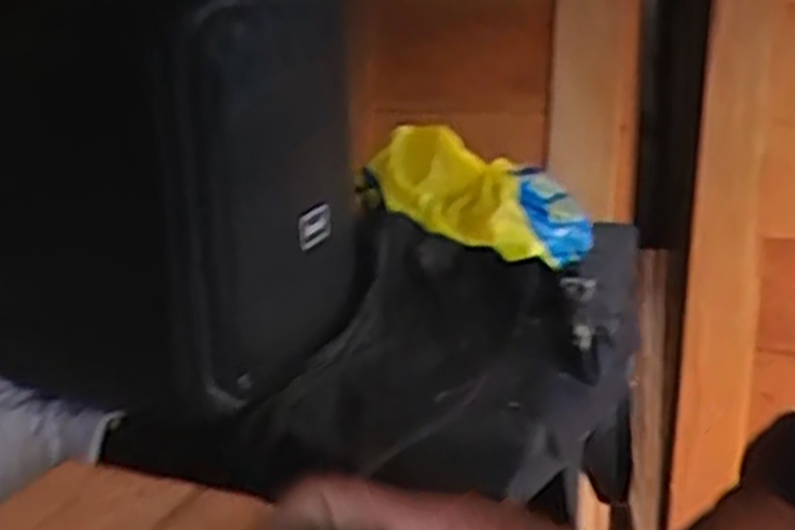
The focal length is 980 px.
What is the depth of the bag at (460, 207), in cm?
110.9
